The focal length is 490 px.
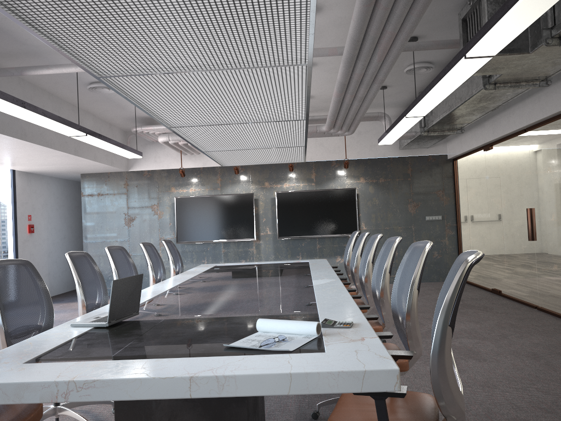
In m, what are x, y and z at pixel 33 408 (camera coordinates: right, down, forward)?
(-1.24, 0.99, 2.43)

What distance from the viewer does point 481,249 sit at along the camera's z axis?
8490mm

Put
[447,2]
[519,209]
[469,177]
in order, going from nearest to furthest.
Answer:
[447,2] < [519,209] < [469,177]

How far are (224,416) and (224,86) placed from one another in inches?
86.6

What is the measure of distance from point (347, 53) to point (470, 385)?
2.96m

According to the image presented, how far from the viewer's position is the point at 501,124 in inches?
279

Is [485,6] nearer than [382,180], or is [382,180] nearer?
[485,6]

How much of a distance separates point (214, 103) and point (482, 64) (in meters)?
2.10

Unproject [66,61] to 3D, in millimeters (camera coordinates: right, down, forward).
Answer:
(-2527, -1759, 5724)

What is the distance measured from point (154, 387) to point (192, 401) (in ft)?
1.39

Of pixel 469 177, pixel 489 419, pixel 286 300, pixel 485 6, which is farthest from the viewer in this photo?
pixel 469 177

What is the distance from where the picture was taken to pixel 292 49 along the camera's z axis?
2785 millimetres

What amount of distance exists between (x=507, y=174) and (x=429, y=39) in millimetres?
2777

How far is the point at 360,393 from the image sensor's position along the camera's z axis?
1946 mm

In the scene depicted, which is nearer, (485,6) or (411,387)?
(411,387)

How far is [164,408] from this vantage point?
7.40 ft

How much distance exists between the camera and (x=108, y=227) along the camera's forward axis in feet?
32.8

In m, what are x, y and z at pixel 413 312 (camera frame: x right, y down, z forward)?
(0.79, 0.61, 2.90)

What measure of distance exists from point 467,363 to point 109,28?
3872 millimetres

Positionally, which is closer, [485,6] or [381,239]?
[485,6]

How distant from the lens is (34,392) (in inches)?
75.1

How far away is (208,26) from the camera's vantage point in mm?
2407

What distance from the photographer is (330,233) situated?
9.67 meters
